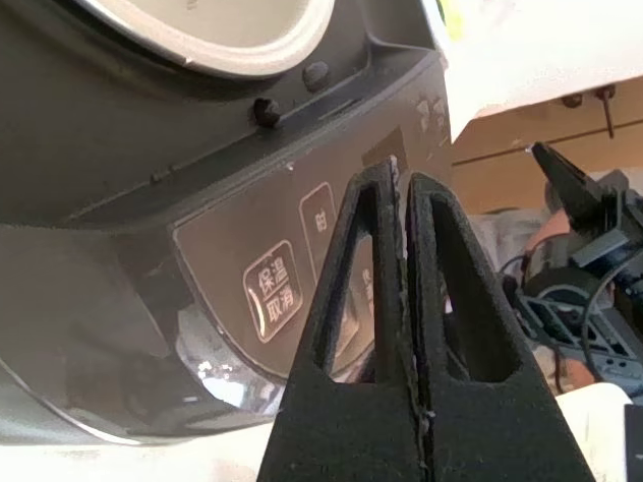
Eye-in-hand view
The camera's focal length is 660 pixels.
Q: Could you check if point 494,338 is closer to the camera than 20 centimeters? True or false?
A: True
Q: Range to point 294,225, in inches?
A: ~8.8 inches
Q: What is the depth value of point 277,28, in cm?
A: ~28.2 centimeters
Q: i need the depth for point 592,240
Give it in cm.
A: ~49.1 centimeters
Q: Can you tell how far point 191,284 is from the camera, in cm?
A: ~18.6 centimeters
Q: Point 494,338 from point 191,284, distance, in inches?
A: ~4.4 inches
